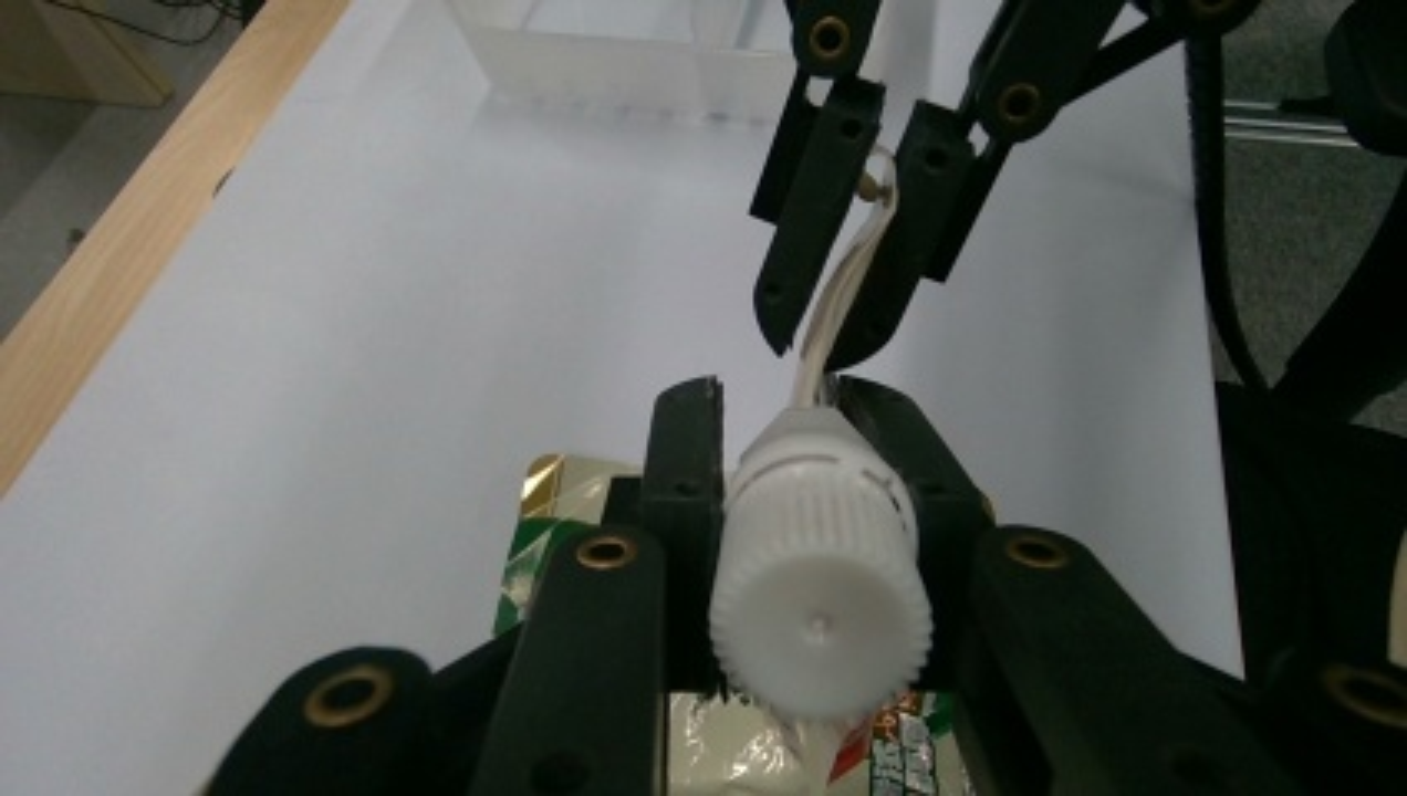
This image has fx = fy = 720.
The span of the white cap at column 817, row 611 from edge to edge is 2 cm.
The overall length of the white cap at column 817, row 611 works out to 4 cm.
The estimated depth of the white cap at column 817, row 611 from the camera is 7 cm.
